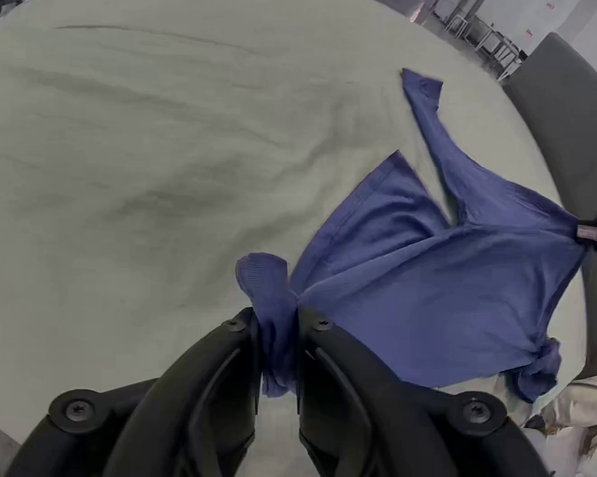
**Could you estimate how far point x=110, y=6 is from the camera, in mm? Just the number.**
267

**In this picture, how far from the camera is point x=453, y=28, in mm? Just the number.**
3816

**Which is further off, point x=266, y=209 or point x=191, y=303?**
point x=266, y=209

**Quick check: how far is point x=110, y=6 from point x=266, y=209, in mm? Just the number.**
549

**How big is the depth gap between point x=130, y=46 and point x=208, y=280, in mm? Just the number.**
45

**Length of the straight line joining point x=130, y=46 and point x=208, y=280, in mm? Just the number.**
370

